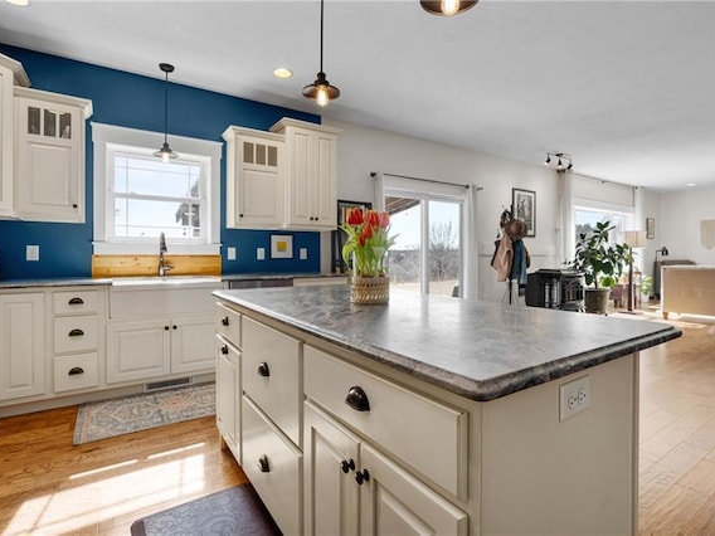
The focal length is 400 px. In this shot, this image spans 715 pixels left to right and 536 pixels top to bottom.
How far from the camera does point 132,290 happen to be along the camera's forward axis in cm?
296

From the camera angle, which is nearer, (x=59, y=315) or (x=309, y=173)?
(x=59, y=315)

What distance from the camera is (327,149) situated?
408 cm

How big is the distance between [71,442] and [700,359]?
5507mm

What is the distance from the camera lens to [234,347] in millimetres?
1879

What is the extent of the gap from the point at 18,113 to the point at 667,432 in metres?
4.78

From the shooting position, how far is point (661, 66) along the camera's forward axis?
327 cm

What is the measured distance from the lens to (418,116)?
14.7 feet

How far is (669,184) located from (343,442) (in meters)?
10.1

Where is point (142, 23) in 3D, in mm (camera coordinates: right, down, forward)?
(-1463, -1668, 2681)

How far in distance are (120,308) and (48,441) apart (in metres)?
0.94

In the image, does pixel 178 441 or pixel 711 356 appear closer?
pixel 178 441

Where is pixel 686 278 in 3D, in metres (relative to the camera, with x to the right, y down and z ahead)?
(5.25, 0.17, 6.36)

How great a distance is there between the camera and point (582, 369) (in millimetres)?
840

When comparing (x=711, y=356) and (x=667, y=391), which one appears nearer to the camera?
(x=667, y=391)

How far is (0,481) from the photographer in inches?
75.6

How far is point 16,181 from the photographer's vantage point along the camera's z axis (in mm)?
2761

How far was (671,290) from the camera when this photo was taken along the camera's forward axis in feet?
21.4

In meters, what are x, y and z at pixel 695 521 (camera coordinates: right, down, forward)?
(1.40, 1.05, 1.65)

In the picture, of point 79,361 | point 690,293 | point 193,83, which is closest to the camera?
point 79,361

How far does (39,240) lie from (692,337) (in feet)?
23.6

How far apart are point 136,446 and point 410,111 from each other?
389cm

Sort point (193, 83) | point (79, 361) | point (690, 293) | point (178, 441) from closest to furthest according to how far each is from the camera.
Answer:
point (178, 441) < point (79, 361) < point (193, 83) < point (690, 293)
